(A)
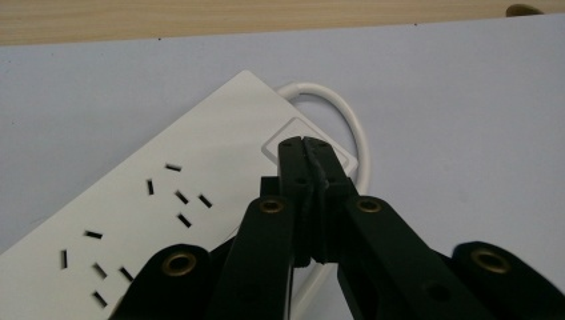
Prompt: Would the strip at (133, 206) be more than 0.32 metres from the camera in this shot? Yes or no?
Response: No

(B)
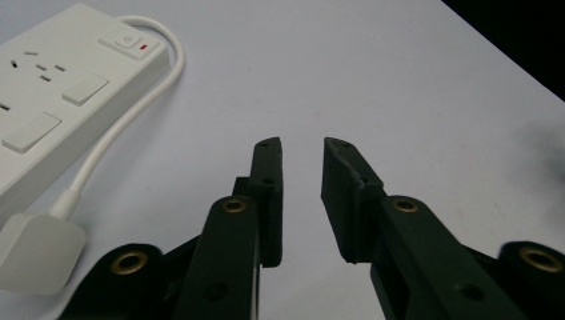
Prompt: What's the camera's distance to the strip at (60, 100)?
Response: About 0.192 metres

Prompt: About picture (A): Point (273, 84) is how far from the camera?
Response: About 0.196 metres

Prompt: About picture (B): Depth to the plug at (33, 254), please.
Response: About 0.140 metres

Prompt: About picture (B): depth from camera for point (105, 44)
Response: About 0.227 metres

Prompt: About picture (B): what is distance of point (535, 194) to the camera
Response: About 0.300 metres

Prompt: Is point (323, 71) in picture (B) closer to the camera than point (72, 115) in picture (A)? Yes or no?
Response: No

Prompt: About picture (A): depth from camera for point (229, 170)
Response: About 0.143 metres

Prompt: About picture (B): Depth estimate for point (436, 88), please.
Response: About 0.354 metres

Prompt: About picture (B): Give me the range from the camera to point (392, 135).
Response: About 0.288 metres

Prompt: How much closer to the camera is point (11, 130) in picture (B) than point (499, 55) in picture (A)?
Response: 0.058 metres

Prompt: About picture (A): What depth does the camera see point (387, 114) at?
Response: About 0.196 metres

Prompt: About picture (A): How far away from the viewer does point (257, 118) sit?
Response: About 0.157 metres

